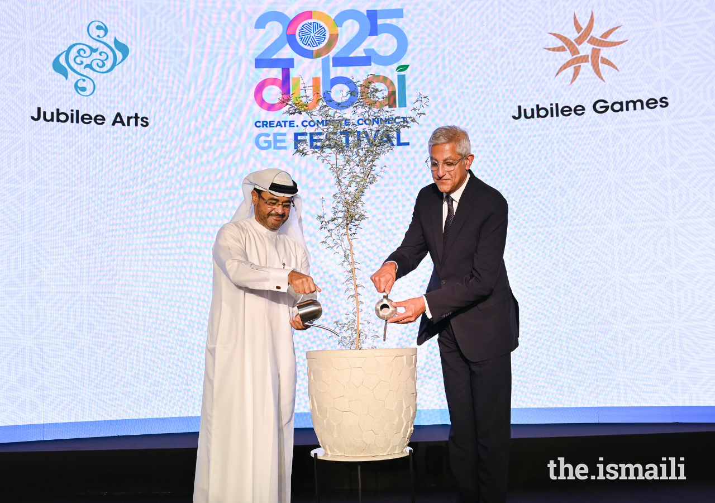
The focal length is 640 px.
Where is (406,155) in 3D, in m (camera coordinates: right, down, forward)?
(0.33, -0.64, 4.28)

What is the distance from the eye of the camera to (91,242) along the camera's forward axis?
4086mm

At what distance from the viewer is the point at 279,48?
173 inches

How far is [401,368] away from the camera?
8.48 ft

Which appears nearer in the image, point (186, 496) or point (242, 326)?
point (242, 326)

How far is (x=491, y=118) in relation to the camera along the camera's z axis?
14.1ft

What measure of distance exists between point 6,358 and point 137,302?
2.69 ft

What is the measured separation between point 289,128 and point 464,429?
2.53 meters

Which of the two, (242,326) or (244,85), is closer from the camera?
(242,326)

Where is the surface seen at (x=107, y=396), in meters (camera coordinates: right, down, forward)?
(-1.57, 0.91, 4.06)

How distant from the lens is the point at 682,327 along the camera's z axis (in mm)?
4070

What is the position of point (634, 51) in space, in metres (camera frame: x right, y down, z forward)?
(1.85, -1.33, 4.30)

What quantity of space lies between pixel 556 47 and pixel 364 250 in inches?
74.5

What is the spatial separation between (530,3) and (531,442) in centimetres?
286

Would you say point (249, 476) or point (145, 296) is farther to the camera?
point (145, 296)

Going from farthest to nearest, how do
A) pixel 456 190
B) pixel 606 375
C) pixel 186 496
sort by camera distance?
pixel 606 375 → pixel 186 496 → pixel 456 190

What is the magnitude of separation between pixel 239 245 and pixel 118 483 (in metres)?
1.69

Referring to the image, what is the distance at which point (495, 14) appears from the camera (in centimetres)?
437

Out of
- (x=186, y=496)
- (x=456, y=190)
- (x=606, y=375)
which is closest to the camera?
(x=456, y=190)

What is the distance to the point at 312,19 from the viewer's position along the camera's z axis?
4.40 m

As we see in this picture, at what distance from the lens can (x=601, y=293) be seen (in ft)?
13.6

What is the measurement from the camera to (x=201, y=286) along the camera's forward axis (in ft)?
13.8

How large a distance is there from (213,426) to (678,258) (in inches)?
121
